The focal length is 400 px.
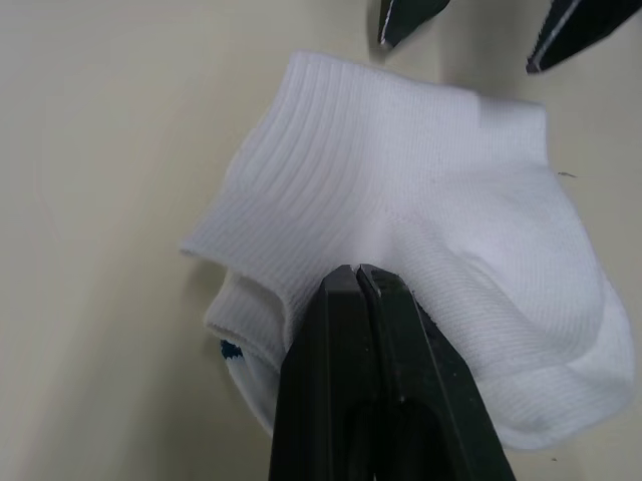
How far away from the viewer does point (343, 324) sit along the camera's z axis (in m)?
0.07

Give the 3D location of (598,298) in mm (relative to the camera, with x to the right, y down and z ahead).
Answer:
(68, 14, 96)

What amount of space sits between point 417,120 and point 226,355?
8.2 centimetres

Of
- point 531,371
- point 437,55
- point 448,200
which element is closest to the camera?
point 531,371

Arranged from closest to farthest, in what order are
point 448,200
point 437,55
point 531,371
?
point 531,371 < point 448,200 < point 437,55

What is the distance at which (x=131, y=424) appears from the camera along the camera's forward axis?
0.10 metres

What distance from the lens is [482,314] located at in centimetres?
8.3

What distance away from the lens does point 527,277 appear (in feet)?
0.32

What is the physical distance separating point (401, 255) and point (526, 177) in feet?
0.16

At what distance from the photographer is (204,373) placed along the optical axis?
0.10 m

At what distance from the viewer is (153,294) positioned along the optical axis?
0.357 ft

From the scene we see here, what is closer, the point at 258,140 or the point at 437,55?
the point at 258,140

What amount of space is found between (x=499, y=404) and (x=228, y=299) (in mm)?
58

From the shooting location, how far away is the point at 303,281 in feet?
0.28

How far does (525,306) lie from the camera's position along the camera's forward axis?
0.09m

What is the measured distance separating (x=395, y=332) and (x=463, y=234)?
1.81 inches

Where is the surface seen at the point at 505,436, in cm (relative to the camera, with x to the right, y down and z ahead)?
(3.6, 3.9, 7.7)

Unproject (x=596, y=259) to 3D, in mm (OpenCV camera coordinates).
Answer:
(75, 5, 107)

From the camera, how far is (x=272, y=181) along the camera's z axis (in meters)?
0.10

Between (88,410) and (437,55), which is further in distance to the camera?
(437,55)

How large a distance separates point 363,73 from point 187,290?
0.08 metres

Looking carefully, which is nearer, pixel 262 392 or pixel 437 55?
pixel 262 392
